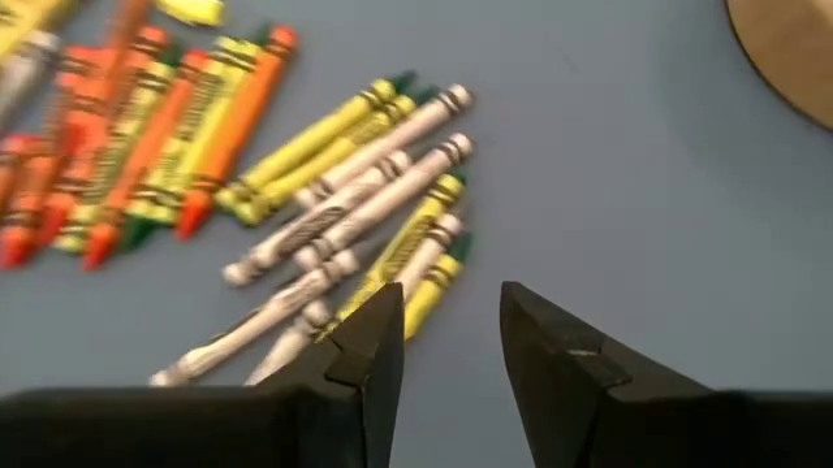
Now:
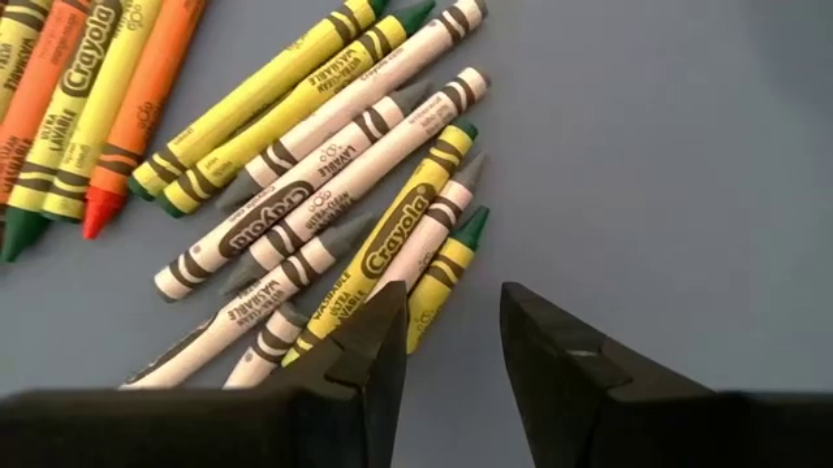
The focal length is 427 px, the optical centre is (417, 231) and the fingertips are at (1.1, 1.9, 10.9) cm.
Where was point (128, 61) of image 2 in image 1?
[220, 118]
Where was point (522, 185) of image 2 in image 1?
[499, 219]
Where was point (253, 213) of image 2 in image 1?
[298, 227]
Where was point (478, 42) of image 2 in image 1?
[468, 116]
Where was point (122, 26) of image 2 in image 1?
[218, 95]
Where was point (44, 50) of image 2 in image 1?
[165, 109]
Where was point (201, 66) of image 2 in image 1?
[270, 125]
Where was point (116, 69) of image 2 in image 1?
[212, 123]
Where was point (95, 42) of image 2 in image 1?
[200, 105]
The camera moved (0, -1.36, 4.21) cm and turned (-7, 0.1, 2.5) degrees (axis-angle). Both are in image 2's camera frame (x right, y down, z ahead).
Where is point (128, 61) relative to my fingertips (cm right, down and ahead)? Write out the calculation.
In image 1: (220, 118)
Lens distortion: small
With the camera's turn undone = (220, 118) rotated by (7, -0.1, -2.5) degrees = (205, 69)
Parallax in x = 205 − 128 = 77 px
Pixels from centre = 205 − 417 = -212 px
Depth = (focal length × move right − pixels from centre × move ahead) ÷ parallax = (427 × 0 − (-212) × 4.21) ÷ 77 = (0 − (-892.52)) ÷ 77 = 892.52 ÷ 77 = 11.6 cm
Right of the camera ≈ -8.0 cm
Down from the camera ≈ -4.7 cm
Offset = (right, down, depth) − fingertips = (-8.0, -4.7, 11.6) − (1.1, 1.9, 10.9) = (-9.1, -6.6, 0.7) cm
Between the fingers? no
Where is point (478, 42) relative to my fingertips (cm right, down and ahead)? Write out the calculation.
In image 1: (468, 116)
Lens distortion: small
With the camera's turn undone = (468, 116) rotated by (7, -0.1, -2.5) degrees = (463, 56)
Parallax in x = 463 − 478 = -15 px
Pixels from centre = 463 − 417 = 46 px
Depth = (focal length × move right − pixels from centre × move ahead) ÷ parallax = (427 × 0 − 46 × 4.21) ÷ (-15) = (0 − 193.66) ÷ (-15) = -193.66 ÷ (-15) = 12.9 cm
Right of the camera = (x − centre x) × depth ÷ focal length = (478 − 417) × 12.9 ÷ 427 = 1.8 cm
Down from the camera = (y − centre y) × depth ÷ focal length = (42 − 231) × 12.9 ÷ 427 = -5.7 cm
Offset = (right, down, depth) − fingertips = (1.8, -5.7, 12.9) − (1.1, 1.9, 10.9) = (0.7, -7.6, 2.0) cm
Between the fingers? no
